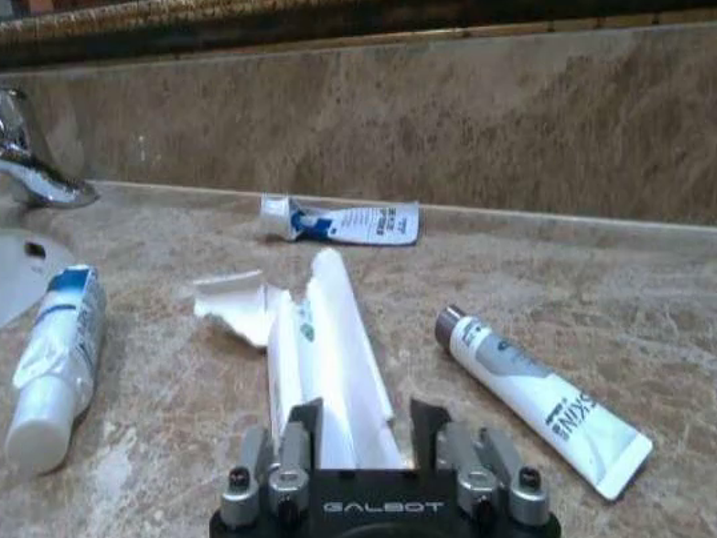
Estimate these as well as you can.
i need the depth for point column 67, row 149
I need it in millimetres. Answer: 647
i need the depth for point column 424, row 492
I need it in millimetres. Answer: 134
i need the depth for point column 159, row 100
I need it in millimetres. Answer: 555
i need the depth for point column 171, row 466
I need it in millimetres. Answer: 218
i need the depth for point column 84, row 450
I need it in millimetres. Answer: 231
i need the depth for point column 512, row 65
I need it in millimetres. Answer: 394
